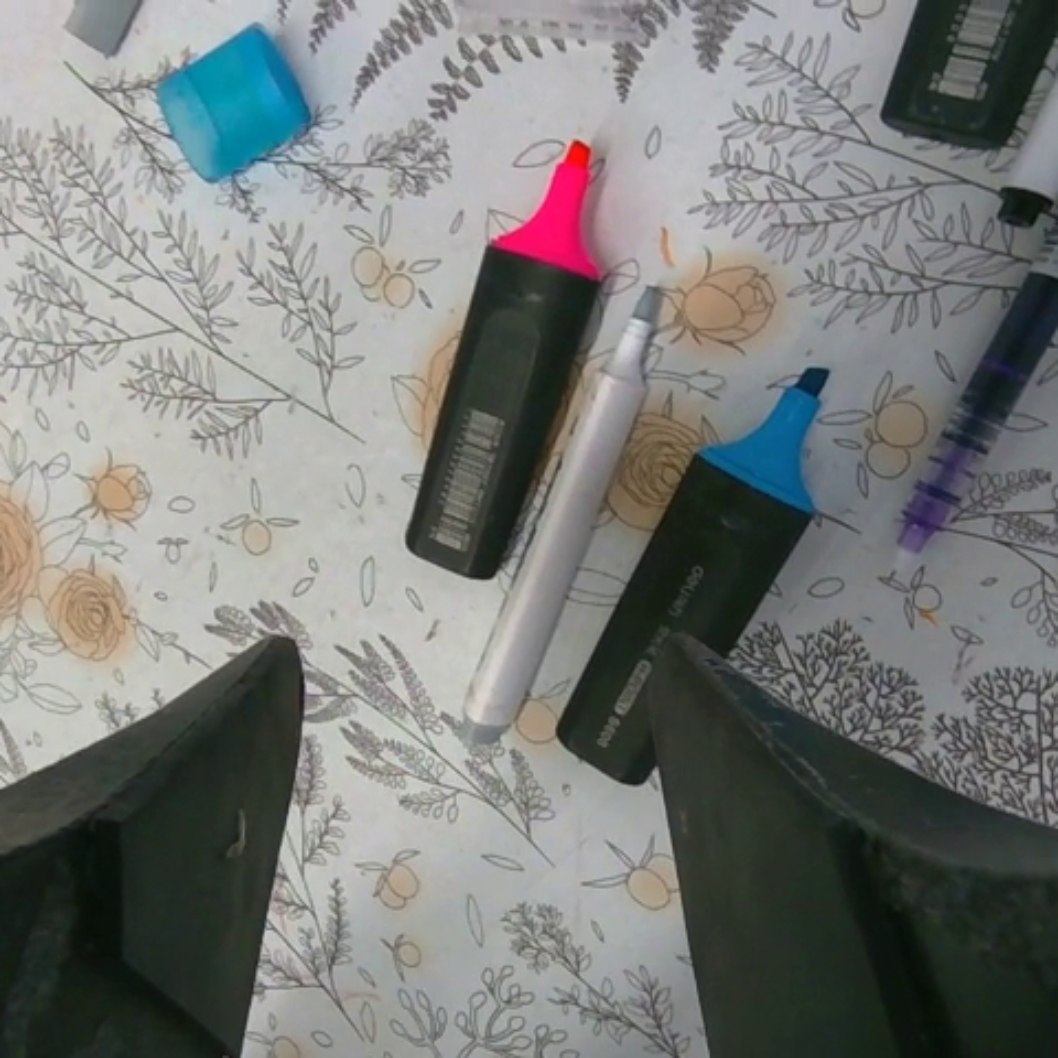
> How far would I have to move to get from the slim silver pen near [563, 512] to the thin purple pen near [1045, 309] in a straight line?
~10.3 cm.
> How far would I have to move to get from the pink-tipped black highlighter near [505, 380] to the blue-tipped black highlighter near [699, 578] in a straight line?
~6.1 cm.
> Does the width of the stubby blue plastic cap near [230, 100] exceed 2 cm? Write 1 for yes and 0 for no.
1
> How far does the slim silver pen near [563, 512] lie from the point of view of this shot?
~21.5 cm.
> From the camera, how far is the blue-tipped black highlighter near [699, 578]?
~20.1 cm.
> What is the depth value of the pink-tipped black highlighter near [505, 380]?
~21.2 cm.
